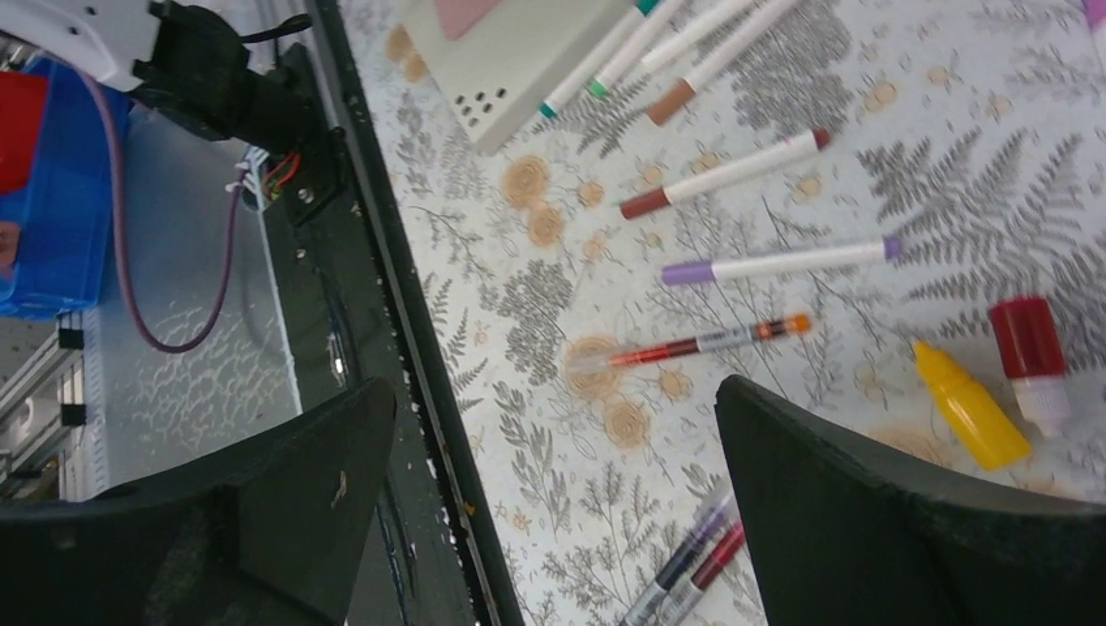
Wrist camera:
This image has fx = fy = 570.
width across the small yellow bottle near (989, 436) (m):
0.020
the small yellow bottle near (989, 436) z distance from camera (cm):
23.9
